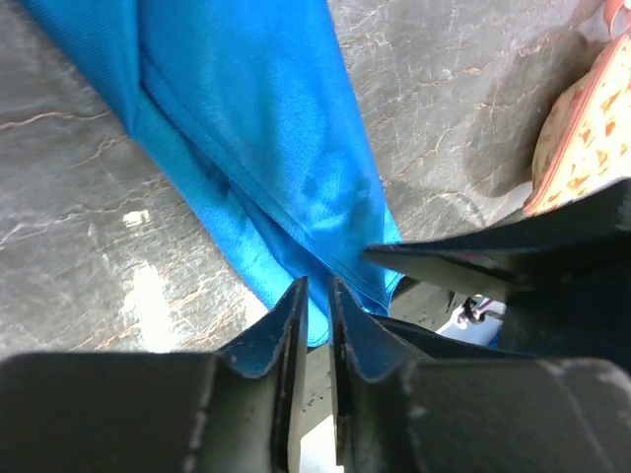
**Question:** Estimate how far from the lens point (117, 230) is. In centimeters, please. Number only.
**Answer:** 13.7

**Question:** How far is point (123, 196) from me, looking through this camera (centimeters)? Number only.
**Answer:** 13.3

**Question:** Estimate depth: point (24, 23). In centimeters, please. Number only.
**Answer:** 9.5

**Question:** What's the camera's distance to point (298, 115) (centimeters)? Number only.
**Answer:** 15.7

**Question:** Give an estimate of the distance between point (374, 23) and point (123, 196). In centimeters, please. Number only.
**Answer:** 12.8

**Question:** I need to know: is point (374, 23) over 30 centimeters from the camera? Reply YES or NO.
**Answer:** NO.

